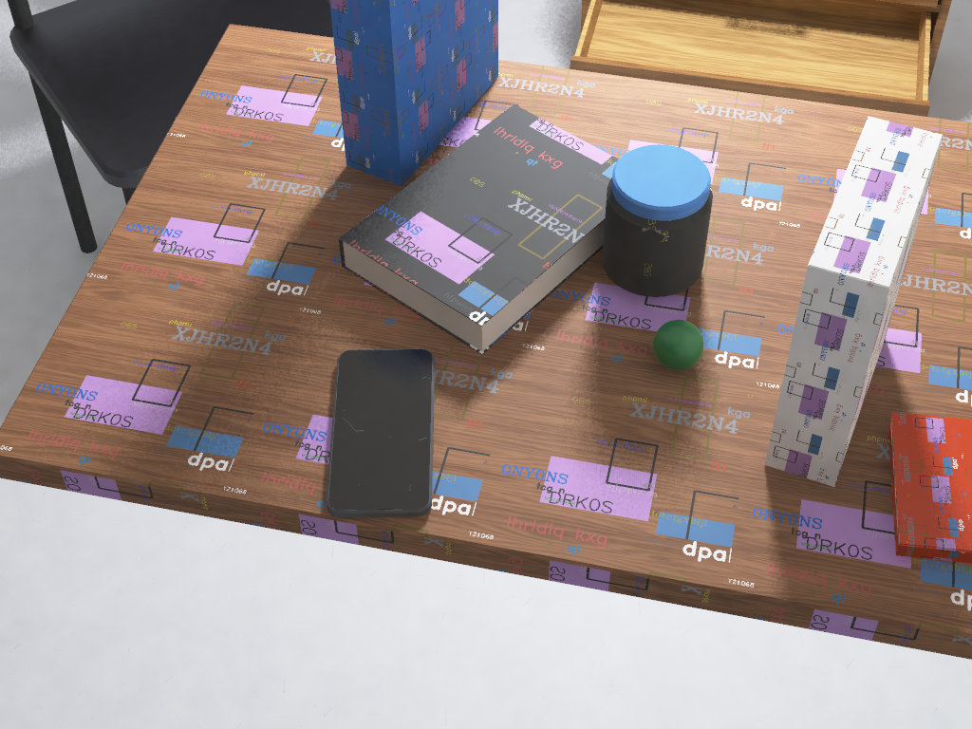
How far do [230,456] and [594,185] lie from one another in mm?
390

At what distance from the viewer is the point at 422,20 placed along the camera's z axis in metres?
1.238

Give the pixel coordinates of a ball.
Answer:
(678, 345)

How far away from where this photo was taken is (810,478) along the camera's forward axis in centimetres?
110.2

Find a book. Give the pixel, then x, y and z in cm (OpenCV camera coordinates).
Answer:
[487, 228], at (0.1, -11.3, 123.5)

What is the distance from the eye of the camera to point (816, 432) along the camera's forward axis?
1063 millimetres

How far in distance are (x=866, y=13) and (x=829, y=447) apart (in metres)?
1.722

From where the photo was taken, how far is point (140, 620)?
2059mm

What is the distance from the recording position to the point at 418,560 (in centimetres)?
212.1

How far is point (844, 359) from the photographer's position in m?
1.000

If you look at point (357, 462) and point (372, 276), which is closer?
point (357, 462)

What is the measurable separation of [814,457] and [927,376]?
0.491 feet

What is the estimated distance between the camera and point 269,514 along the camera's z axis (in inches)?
43.21

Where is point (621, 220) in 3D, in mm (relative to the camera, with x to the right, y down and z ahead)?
(107, -114, 1176)

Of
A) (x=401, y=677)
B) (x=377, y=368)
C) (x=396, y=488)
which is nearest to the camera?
(x=396, y=488)

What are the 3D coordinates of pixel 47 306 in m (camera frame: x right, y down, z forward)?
(-0.724, -0.096, 2.459)

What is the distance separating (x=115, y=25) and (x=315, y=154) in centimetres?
98.7

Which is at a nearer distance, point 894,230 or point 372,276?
point 894,230

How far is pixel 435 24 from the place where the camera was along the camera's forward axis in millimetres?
1261
